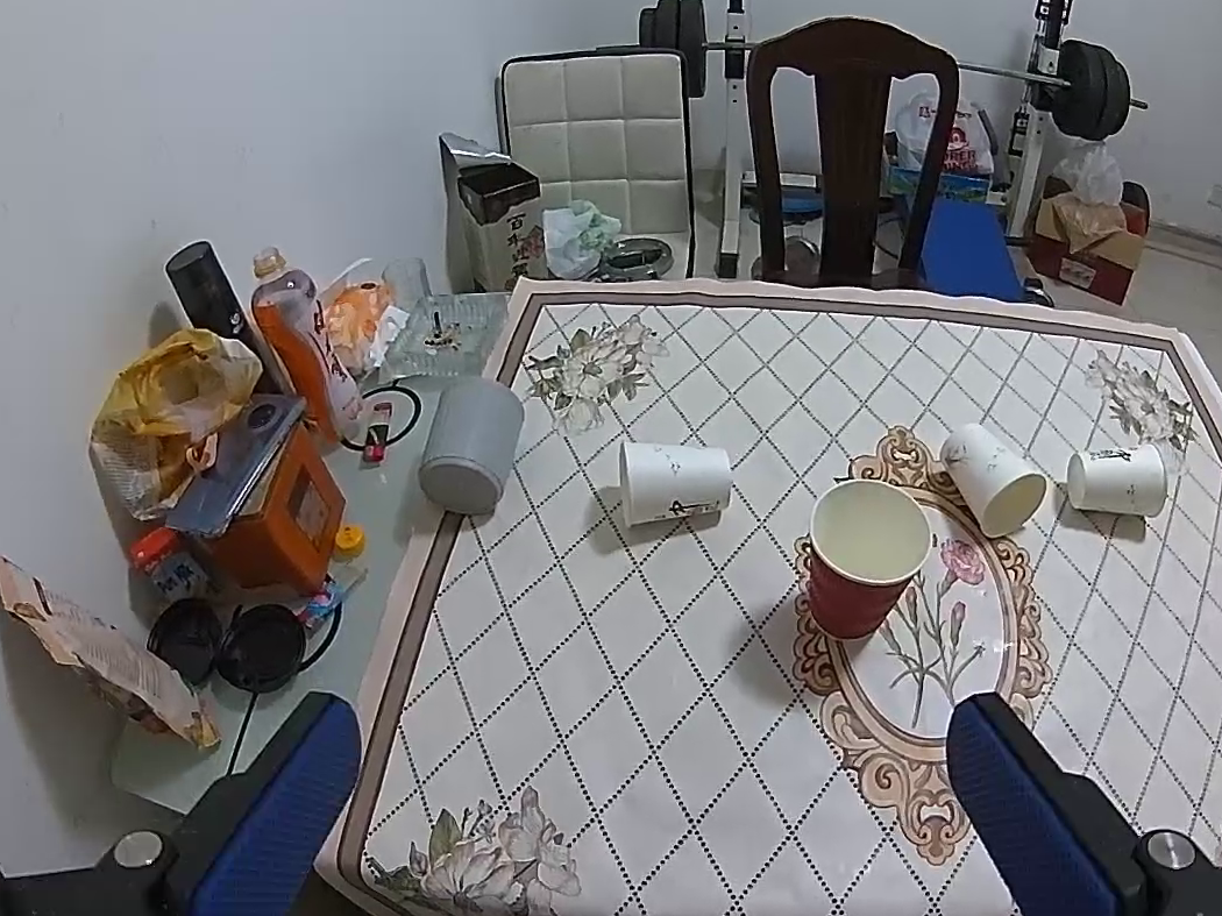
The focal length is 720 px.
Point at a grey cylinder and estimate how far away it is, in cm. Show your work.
Location: (471, 441)
Edge pixels: (453, 511), (490, 381)
Span in pixels = √((490 − 453)² + (511 − 381)²) = 135 px
Actual span ≈ 12.8 cm
Distance from the camera = focal length × actual span / span in pixels = 720 × 12.8 / 135 = 68.3 cm
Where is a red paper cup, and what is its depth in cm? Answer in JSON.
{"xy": [873, 535], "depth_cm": 49.5}
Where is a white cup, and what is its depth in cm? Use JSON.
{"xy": [995, 478], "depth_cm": 57.0}
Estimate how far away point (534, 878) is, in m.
0.444
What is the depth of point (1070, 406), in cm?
70.7
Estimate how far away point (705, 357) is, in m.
0.788
